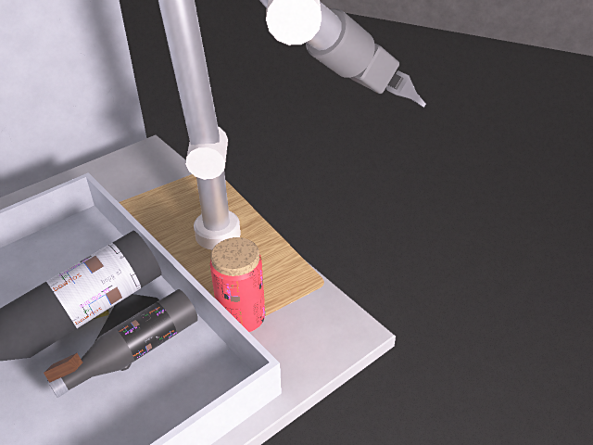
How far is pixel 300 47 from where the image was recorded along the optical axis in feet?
12.511

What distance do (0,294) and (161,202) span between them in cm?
34.8

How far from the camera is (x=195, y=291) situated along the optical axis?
997 millimetres

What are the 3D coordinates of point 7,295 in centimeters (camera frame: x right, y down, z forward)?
(-50.2, 12.6, 107.6)

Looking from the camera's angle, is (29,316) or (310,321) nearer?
(29,316)

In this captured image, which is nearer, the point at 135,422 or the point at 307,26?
the point at 307,26

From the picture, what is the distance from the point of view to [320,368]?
0.957 m

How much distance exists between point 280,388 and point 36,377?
37.5 cm

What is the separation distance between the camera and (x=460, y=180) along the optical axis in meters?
2.782

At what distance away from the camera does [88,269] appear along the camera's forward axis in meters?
0.958

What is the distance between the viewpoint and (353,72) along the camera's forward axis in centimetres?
85.0

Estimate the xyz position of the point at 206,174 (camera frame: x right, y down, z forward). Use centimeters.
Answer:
(-15.3, -8.1, 104.9)

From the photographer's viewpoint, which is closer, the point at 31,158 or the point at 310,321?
the point at 310,321

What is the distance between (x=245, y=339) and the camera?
35.97 inches

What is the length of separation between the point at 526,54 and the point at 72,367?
11.583 ft

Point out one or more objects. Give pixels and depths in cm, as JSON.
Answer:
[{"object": "jar", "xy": [239, 280], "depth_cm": 92.2}, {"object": "bottle", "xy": [132, 339], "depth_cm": 92.1}]

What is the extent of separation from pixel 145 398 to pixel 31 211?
0.470m

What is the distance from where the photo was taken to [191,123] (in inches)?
39.31
